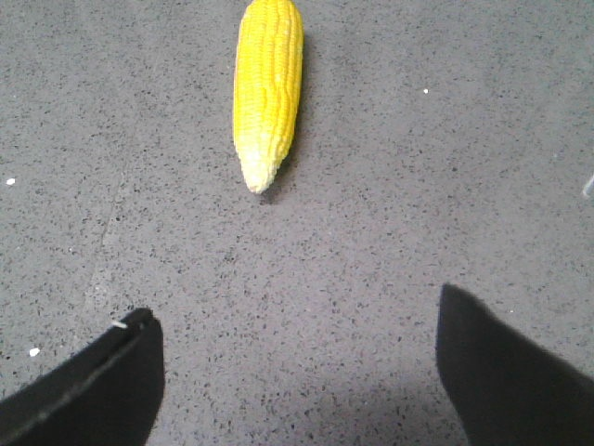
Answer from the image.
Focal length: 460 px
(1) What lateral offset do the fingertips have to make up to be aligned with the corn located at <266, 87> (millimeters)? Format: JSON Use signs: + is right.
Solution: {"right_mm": -23}
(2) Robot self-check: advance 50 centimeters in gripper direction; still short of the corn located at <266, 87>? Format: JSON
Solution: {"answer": false}
